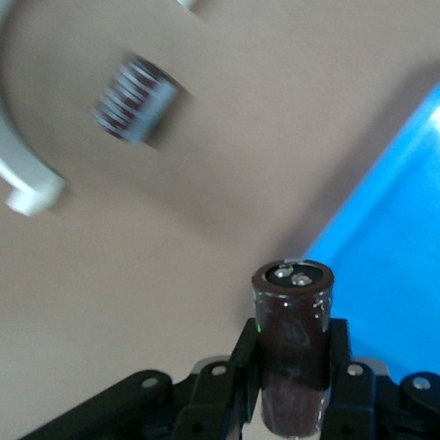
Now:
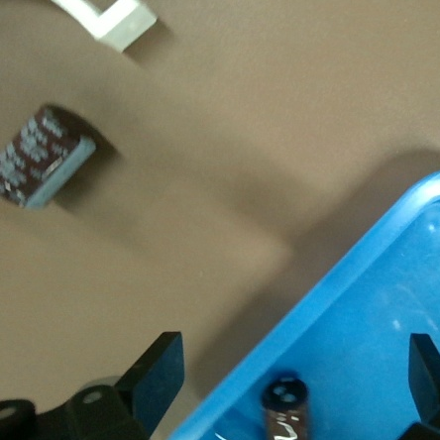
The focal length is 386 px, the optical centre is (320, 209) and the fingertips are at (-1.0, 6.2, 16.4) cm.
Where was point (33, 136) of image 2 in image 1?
[131, 83]
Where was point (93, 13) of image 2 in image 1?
out of view
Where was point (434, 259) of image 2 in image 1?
out of view
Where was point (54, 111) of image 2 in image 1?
[142, 62]
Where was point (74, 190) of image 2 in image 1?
[160, 127]
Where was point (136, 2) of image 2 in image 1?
out of view
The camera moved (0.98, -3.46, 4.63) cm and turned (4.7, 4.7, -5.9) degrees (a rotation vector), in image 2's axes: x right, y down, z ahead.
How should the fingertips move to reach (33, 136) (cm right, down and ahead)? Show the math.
In image 1: (131, 83)
Lens distortion: small
Without the rotation = (131, 83) rotated by (-4.7, -4.7, 5.9) degrees = (108, 92)
Parallax in x = 108 − 33 = 75 px
Pixels from centre = 108 − 320 = -212 px
Depth = (focal length × move right − pixels from centre × move ahead) ÷ parallax = (386 × 0.98 − (-212) × 4.63) ÷ 75 = (378.28 − (-981.56)) ÷ 75 = 1359.84 ÷ 75 = 18.1 cm
Right of the camera ≈ -13.7 cm
Down from the camera ≈ -3.5 cm
Offset = (right, down, depth) − fingertips = (-13.7, -3.5, 18.1) − (-1.0, 6.2, 16.4) = (-12.7, -9.7, 1.7) cm
If I closed now, would that point be between the fingertips? no
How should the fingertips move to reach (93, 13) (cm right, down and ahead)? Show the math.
In image 1: out of view, so can't triangulate
Depth ≈ 16.7 cm
Right of the camera = (x − centre x) × depth ÷ focal length = (93 − 320) × 16.7 ÷ 386 = -9.8 cm
Down from the camera = (y − centre y) × depth ÷ focal length = (13 − 209) × 16.7 ÷ 386 = -8.5 cm
Offset = (right, down, depth) − fingertips = (-9.8, -8.5, 16.7) − (-1.0, 6.2, 16.4) = (-8.8, -14.7, 0.3) cm
If I closed now, would that point be between the fingertips? no
